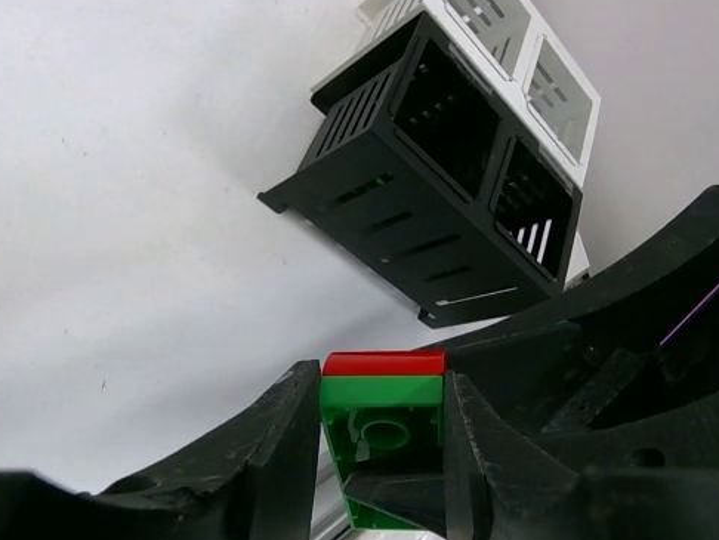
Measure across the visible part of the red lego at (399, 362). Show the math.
Actual size ≈ 3.2 cm
Edge pixels: (324, 362), (444, 362)
Size in pixels = 444 - 324 = 120 px
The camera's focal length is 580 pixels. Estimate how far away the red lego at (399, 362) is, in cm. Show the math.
Distance = focal length × actual size / size in pixels = 580 × 3.2 / 120 = 15.5 cm
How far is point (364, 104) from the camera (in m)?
0.37
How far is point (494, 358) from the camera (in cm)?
17.7
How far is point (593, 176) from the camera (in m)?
0.71
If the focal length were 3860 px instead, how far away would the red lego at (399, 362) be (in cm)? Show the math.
Distance = focal length × actual size / size in pixels = 3860 × 3.2 / 120 = 102.9 cm
